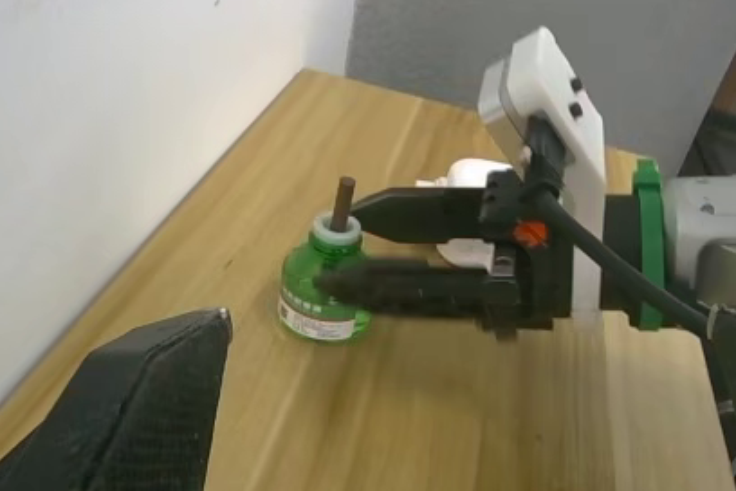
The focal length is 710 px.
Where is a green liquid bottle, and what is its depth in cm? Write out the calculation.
Pixel: (312, 314)
Endpoints: (315, 220), (326, 342)
Apparent size = √((326 - 315)² + (342 - 220)²) = 122 px
Physical size ≈ 5.6 cm
Distance from the camera = focal length · physical size / apparent size = 710 · 5.6 / 122 = 32.6 cm
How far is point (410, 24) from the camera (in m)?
0.694
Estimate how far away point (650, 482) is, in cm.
29.7
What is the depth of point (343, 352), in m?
0.320
